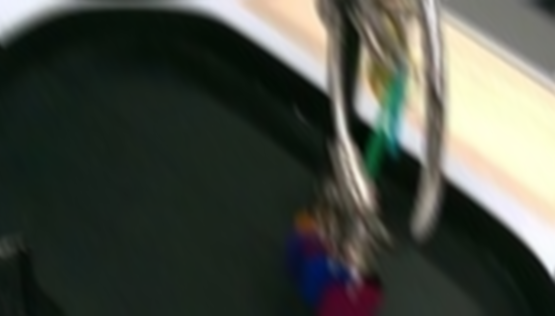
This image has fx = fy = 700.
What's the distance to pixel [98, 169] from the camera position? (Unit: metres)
That's 0.330 meters.
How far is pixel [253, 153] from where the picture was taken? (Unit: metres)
I'd estimate 0.335 meters.
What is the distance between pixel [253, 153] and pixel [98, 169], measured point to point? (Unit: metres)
They're about 0.072 meters apart.
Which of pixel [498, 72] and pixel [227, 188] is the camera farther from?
I'd go with pixel [498, 72].
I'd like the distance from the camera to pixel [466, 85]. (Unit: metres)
Roughly 0.381 meters from the viewpoint.
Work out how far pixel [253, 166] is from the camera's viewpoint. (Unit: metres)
0.331 meters from the camera.
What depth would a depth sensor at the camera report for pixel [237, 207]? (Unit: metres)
About 0.321 meters from the camera.
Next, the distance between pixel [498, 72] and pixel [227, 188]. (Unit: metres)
It's about 0.167 meters.
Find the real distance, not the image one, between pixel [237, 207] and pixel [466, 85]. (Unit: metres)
About 0.148 meters, straight-line.
